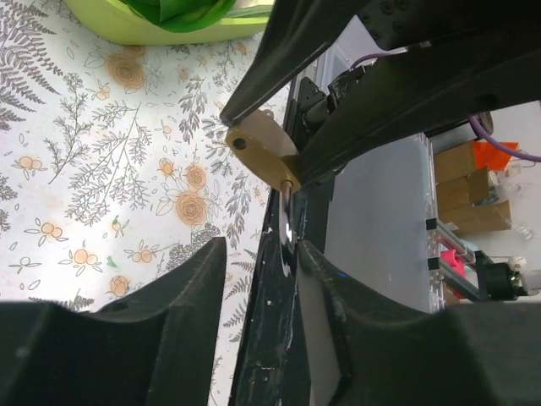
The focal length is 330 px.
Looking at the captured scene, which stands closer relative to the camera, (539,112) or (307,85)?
(307,85)

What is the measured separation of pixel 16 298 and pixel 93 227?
0.266ft

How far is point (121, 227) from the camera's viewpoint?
32.8 centimetres

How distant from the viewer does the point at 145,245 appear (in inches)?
13.36

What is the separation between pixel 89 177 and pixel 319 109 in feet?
1.220

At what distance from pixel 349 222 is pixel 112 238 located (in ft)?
1.372

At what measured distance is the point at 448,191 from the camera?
218.4 centimetres

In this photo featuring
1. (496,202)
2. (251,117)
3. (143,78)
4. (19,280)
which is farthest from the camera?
(496,202)

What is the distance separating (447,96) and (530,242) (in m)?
2.436

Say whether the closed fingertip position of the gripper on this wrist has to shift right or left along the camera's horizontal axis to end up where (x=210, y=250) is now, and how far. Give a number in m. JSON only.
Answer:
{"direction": "left", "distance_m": 0.019}

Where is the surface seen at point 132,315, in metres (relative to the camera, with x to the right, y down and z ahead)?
(-0.026, 0.022, 0.065)

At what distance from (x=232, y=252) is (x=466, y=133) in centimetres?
255.8

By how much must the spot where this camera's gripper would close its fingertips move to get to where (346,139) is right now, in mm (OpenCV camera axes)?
(34, -44, -19)

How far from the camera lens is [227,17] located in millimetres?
394

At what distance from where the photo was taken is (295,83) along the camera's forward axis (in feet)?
1.965

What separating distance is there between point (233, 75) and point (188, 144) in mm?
153

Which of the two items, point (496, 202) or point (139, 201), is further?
point (496, 202)

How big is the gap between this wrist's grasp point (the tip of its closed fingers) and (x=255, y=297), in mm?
288

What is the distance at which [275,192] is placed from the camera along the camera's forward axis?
492mm

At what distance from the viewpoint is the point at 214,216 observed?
15.98 inches

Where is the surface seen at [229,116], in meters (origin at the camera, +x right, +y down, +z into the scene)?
(-0.013, -0.035, 0.129)

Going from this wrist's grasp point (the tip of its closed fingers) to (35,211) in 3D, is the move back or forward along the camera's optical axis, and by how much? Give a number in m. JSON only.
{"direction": "forward", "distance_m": 0.132}

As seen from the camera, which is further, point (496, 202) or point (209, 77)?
point (496, 202)

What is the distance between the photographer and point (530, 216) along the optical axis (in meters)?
2.018

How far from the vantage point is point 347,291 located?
3.41 inches

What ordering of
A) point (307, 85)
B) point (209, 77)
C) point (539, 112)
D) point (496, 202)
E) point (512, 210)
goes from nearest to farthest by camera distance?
1. point (209, 77)
2. point (307, 85)
3. point (496, 202)
4. point (512, 210)
5. point (539, 112)

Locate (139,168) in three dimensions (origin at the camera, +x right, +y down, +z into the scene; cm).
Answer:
(-13.3, -4.0, 35.6)
